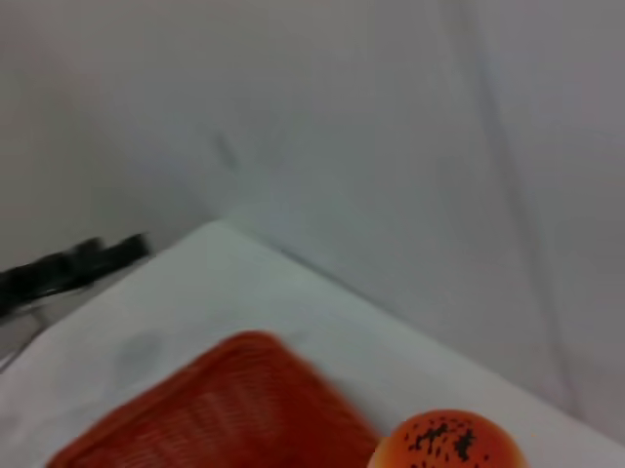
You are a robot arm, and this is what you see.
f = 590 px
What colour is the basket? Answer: Red
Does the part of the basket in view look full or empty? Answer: Empty
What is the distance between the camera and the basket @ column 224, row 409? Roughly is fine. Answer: ~19 in
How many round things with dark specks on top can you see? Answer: One
